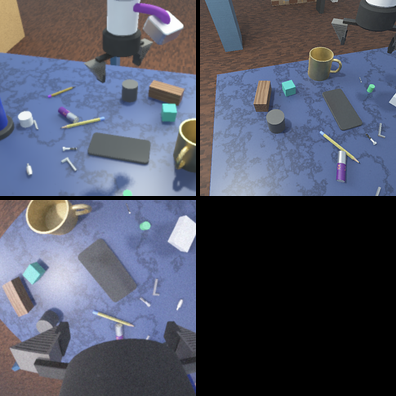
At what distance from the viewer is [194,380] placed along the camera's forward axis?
1.736 ft

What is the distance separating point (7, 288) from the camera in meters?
0.313

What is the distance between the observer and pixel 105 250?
0.992 feet

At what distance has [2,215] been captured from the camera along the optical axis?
2.810 ft

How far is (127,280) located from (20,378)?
2354 mm

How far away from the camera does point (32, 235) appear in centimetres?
29.9

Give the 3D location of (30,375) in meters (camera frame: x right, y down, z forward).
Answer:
(-1.007, 1.128, 1.646)

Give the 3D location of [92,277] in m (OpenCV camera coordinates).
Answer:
(-0.013, -0.049, 0.338)

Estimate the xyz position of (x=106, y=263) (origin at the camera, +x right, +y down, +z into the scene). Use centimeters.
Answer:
(1.9, -8.0, 31.5)

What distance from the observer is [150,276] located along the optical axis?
32.9 centimetres

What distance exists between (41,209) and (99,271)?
19.9 cm

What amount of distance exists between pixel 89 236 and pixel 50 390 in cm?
232.7

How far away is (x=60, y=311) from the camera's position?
378 mm

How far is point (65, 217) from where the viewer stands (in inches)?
8.05

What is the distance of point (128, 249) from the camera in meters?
0.307
